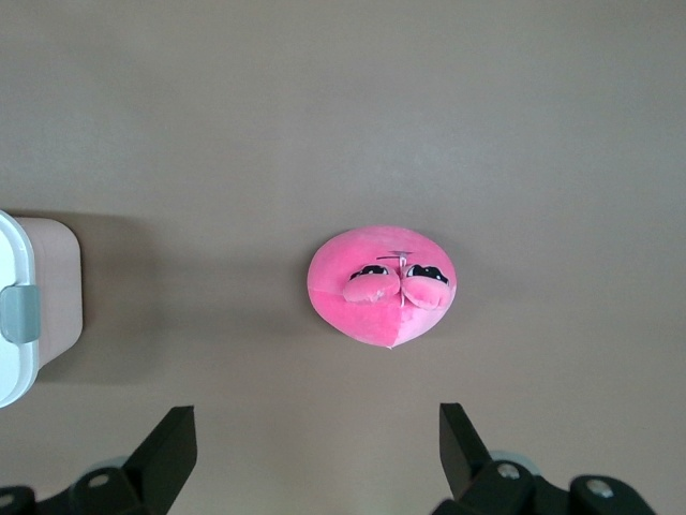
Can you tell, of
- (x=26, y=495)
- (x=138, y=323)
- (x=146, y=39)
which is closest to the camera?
(x=26, y=495)

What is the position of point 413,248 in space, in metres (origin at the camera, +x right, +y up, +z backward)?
(0.081, 0.013, -0.496)

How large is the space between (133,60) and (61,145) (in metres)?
0.158

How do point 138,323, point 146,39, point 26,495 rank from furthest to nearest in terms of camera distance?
point 138,323, point 146,39, point 26,495

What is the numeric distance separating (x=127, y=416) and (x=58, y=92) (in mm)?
486

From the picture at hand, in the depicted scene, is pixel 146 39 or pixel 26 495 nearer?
pixel 26 495

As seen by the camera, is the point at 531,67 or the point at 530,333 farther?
the point at 530,333

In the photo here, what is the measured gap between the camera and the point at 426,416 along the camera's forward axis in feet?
2.107

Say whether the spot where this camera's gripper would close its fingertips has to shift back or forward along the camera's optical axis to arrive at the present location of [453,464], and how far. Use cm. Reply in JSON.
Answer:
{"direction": "back", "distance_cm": 2.2}

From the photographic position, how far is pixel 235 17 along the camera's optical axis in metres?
0.561

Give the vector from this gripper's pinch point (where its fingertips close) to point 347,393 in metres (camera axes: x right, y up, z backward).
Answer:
(0.014, -0.146, -0.473)

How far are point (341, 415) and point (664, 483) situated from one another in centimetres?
52.6

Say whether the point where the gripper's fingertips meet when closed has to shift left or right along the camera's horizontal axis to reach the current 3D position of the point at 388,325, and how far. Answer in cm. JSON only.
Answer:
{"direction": "right", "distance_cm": 6.0}

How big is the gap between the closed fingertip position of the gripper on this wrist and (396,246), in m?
0.347

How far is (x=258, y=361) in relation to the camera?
629mm

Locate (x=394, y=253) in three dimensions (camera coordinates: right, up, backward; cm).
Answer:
(5.7, 0.6, -48.3)

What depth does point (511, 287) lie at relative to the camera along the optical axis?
0.614 meters

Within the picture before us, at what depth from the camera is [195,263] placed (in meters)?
0.608

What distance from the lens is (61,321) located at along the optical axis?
1.788 ft

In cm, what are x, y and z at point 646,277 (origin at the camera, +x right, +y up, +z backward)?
(44.8, -2.7, -61.1)

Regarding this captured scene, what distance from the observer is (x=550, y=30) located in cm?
56.4

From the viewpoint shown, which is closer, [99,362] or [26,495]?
[26,495]

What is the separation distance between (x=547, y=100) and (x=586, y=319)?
326 mm

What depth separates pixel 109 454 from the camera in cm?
64.8

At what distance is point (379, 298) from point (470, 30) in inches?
15.98

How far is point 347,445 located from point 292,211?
1.224ft

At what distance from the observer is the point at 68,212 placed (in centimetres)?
59.6
